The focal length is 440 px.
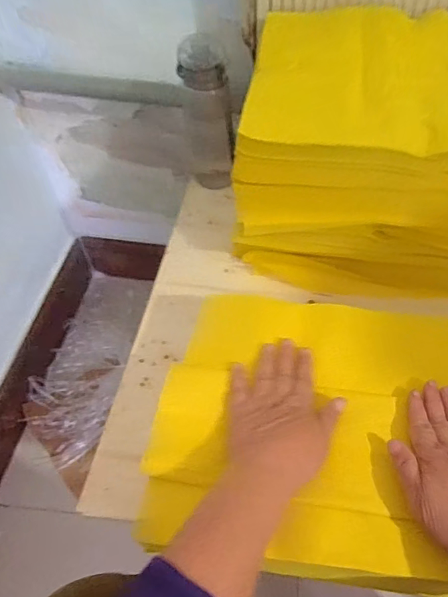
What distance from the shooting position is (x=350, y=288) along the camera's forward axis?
59.8 centimetres

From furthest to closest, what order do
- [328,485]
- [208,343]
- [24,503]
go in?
[24,503] → [208,343] → [328,485]

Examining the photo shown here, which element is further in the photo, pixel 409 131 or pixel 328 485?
pixel 409 131

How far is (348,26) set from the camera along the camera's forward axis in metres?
0.60

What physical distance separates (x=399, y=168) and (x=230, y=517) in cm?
38.6

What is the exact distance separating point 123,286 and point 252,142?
30.56 inches

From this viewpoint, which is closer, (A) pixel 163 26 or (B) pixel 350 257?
(B) pixel 350 257

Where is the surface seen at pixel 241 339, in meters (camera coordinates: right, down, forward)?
(0.021, 0.047, 0.468)

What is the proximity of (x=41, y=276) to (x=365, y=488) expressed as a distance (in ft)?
2.86

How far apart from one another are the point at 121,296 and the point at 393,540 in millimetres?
956

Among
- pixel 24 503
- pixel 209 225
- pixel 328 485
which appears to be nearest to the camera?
pixel 328 485

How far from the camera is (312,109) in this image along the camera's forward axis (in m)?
0.51

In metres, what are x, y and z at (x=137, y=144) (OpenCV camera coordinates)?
(-0.159, -0.289, 0.980)

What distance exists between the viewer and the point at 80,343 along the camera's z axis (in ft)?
3.55

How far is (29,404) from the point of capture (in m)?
0.98

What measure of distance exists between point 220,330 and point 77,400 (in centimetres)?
61.4

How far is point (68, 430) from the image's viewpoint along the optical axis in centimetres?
93.0

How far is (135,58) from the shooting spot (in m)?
0.85

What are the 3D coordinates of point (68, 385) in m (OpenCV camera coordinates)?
(-0.335, 0.203, 1.007)

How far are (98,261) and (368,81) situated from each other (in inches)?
33.66

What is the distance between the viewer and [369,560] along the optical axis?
316mm

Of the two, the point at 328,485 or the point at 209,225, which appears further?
the point at 209,225

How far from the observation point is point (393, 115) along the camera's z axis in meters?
0.49
